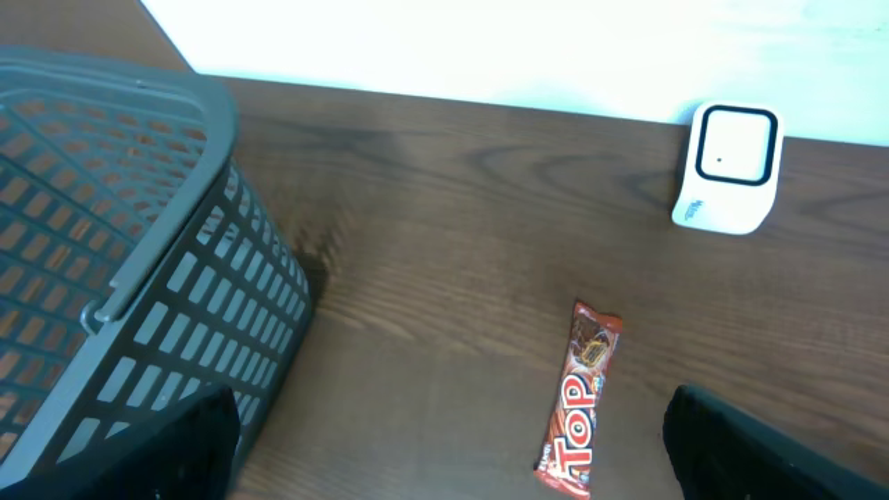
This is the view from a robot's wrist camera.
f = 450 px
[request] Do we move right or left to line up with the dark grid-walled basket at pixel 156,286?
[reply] left
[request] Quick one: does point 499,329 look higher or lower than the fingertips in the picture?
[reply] higher
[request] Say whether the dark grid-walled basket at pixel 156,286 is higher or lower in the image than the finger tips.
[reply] higher
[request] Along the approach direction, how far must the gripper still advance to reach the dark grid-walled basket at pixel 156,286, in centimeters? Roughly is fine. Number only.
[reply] 15
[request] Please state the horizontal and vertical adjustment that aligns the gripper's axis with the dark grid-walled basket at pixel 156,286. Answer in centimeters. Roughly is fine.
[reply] 17 to the left, then 6 down
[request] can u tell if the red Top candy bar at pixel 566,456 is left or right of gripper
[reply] right
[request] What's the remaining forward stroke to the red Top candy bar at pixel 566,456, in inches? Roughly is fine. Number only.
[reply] 9
